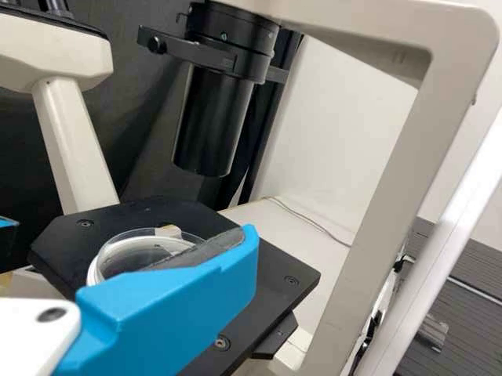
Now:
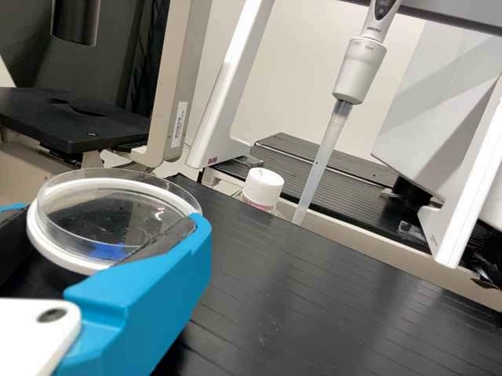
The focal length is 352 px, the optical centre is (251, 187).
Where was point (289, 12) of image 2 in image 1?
hidden
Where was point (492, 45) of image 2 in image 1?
out of view
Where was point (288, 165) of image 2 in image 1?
[476, 322]
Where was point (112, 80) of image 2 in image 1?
hidden
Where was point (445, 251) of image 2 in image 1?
out of view
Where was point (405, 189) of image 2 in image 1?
out of view
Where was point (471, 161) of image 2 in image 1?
out of view
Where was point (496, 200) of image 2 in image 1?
out of view
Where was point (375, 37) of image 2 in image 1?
out of view
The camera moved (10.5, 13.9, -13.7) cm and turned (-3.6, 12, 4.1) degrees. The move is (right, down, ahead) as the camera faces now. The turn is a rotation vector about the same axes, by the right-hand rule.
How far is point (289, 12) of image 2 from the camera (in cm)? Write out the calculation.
In image 1: hidden, so can't triangulate
Depth by eye ≈ 103.3 cm
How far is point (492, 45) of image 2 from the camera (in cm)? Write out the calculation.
In image 1: out of view, so can't triangulate
Depth by eye ≈ 38.9 cm
